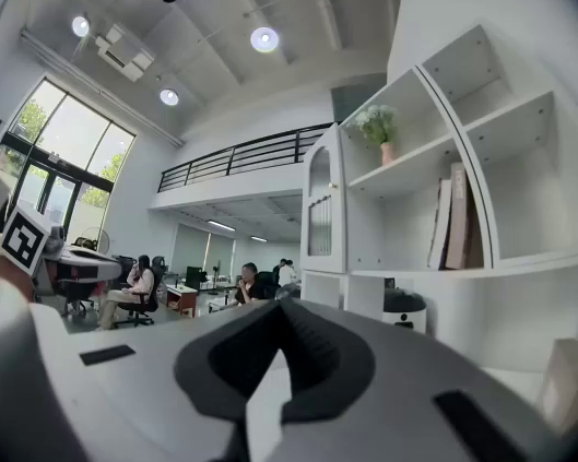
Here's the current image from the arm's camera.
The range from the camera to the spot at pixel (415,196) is 0.55 meters.
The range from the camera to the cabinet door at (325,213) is 0.69 meters.
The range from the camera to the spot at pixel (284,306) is 0.10 meters.
